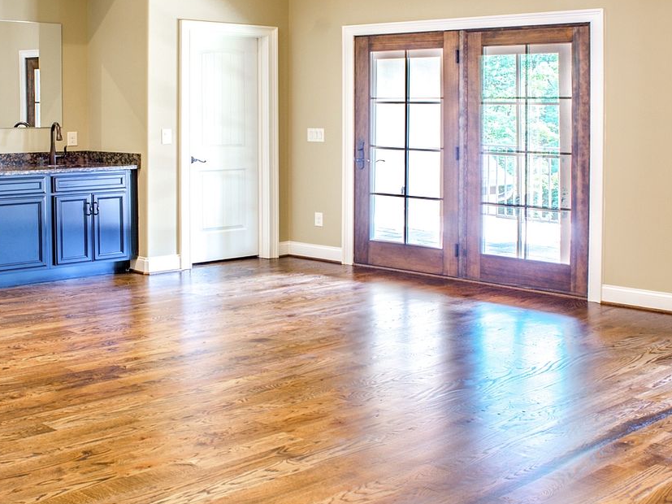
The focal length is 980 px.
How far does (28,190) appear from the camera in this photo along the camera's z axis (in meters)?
7.34

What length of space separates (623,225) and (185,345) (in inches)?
123

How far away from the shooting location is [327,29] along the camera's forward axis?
847 centimetres

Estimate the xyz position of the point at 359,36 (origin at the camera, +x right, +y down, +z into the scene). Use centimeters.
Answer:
(20, -183, 823)

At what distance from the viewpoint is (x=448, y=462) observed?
12.4 feet

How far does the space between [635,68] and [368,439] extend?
12.2ft

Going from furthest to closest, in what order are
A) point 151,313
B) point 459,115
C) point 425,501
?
point 459,115 > point 151,313 > point 425,501

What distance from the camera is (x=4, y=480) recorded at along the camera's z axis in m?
3.56

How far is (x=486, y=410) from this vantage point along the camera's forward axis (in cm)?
445

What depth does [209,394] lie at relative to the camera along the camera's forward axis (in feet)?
15.2

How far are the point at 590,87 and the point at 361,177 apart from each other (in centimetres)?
227

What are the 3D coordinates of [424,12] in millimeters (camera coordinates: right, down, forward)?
(702, -1899, 7710)

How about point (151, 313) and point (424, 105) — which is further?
point (424, 105)

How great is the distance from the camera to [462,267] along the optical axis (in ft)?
25.3

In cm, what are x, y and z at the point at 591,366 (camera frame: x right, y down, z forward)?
(135, 60, 523)

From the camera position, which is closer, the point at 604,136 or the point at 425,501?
the point at 425,501

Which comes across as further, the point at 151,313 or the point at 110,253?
the point at 110,253

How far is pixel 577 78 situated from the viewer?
6.85m

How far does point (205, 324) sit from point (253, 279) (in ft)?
5.51

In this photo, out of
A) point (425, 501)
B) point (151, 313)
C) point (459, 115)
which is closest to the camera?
point (425, 501)

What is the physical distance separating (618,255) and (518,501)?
3.70 meters

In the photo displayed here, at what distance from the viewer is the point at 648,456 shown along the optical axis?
3.89m

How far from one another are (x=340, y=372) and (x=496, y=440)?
3.93 feet
